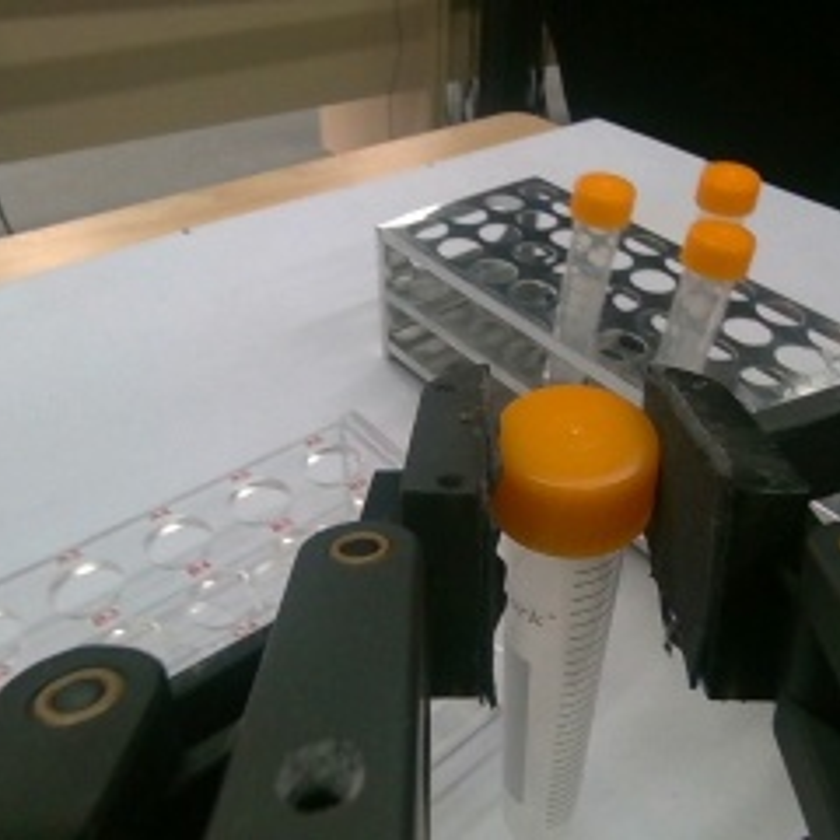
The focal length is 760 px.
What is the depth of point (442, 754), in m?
0.23
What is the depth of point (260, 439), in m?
0.34
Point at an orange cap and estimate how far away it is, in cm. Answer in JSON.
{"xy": [575, 470], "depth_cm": 8.4}
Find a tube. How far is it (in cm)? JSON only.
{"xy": [554, 673], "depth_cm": 10.5}
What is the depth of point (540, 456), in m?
0.09
